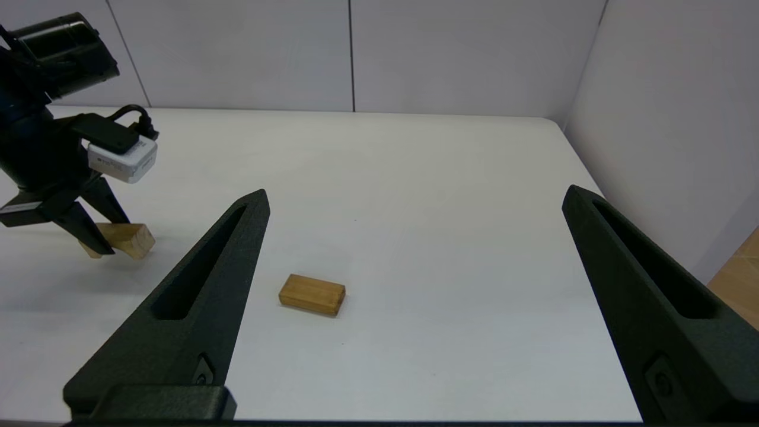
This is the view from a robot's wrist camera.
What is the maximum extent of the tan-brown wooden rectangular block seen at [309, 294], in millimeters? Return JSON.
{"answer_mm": 56}

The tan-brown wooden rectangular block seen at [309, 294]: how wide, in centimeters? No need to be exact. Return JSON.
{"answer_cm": 3}

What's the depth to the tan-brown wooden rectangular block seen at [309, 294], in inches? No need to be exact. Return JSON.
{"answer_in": 13}

